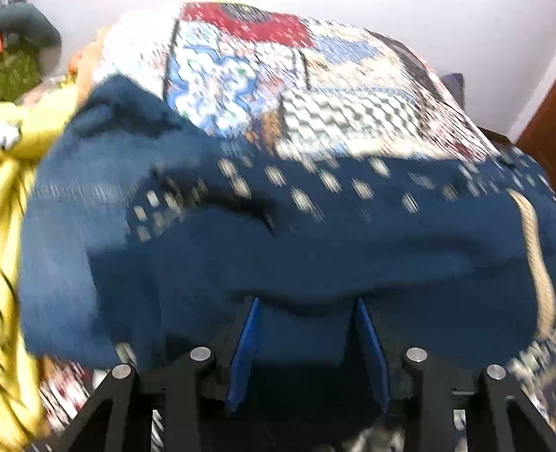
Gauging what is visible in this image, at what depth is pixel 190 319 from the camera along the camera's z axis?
121 mm

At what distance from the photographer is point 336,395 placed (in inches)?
4.12

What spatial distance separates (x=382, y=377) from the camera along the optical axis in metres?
0.066

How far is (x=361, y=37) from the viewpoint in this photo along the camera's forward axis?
16.57 inches

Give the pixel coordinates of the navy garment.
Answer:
(309, 249)

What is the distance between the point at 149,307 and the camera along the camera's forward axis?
0.128m

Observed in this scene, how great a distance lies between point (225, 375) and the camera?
0.069 m

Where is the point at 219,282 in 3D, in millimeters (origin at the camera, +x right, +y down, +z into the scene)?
(-29, 27, 130)

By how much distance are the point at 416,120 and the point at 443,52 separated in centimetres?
123.7

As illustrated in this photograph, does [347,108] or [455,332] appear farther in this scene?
[347,108]

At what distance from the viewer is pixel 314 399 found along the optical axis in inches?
4.13

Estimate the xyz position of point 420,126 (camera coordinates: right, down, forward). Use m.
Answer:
(0.197, -0.144, 0.332)

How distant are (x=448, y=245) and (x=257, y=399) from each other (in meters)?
0.117

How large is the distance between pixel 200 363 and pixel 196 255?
78 millimetres

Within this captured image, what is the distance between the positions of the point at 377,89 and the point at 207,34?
0.838 feet

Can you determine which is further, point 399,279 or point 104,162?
point 104,162

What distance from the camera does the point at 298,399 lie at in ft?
0.346

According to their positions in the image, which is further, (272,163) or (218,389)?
(272,163)
